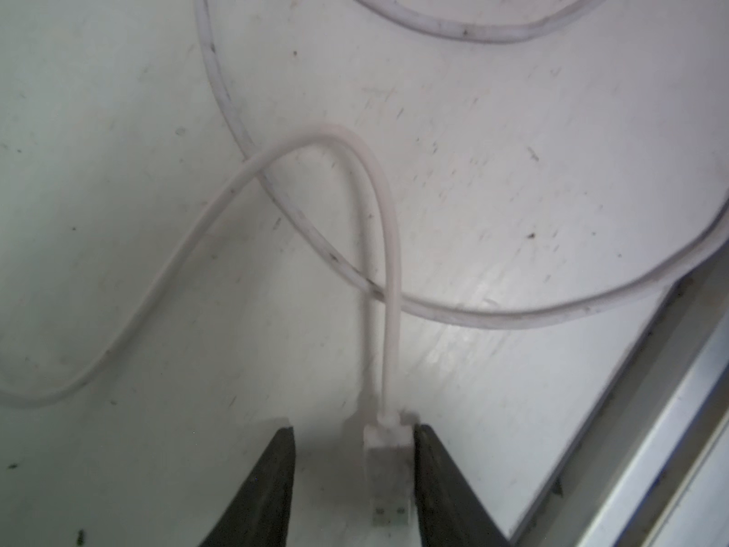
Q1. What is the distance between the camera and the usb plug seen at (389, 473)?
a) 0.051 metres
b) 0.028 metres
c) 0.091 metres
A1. c) 0.091 metres

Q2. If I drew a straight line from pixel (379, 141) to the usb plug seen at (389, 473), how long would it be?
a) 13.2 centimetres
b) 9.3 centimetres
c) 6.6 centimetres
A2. b) 9.3 centimetres

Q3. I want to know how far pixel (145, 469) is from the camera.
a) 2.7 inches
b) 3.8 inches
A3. b) 3.8 inches

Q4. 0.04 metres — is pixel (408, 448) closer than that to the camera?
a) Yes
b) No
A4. b) No

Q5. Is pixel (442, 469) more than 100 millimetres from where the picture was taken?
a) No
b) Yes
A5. a) No

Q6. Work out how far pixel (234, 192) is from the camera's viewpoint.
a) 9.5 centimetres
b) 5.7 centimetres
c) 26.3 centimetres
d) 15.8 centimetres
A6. a) 9.5 centimetres

